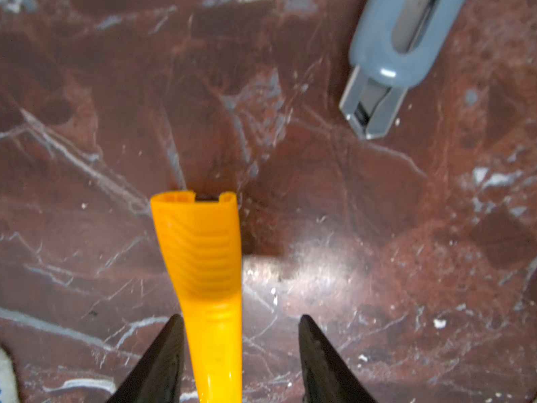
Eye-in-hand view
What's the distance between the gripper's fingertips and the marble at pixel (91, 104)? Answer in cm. 10.6
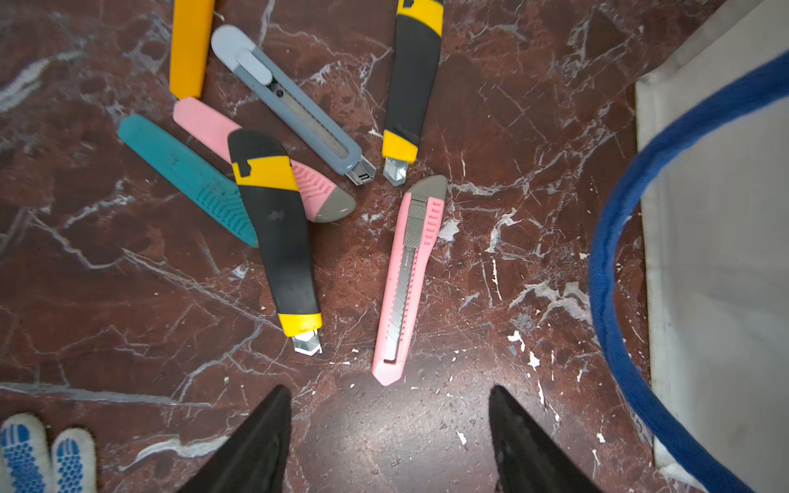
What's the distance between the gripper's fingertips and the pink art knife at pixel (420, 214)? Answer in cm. 14.4
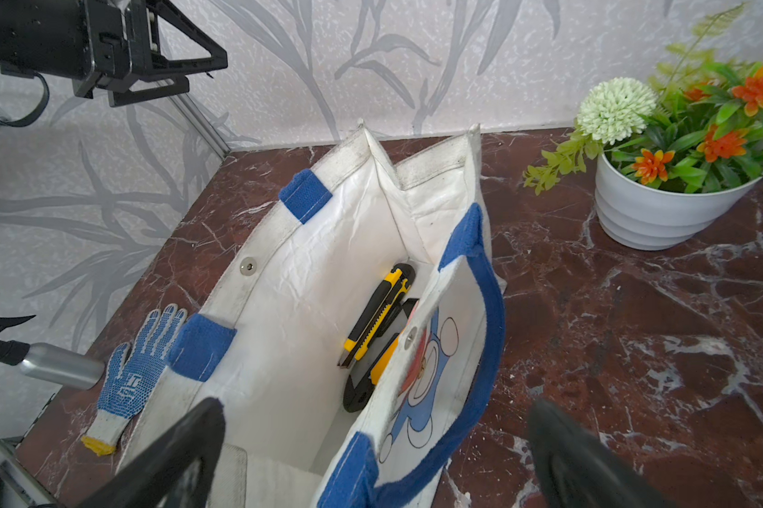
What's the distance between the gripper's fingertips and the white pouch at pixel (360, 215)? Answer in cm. 24.5
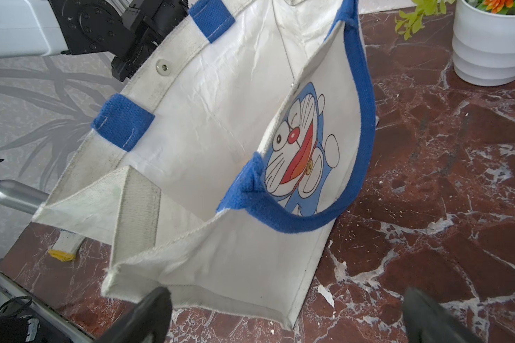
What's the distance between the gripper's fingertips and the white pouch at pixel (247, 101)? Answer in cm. 27.4
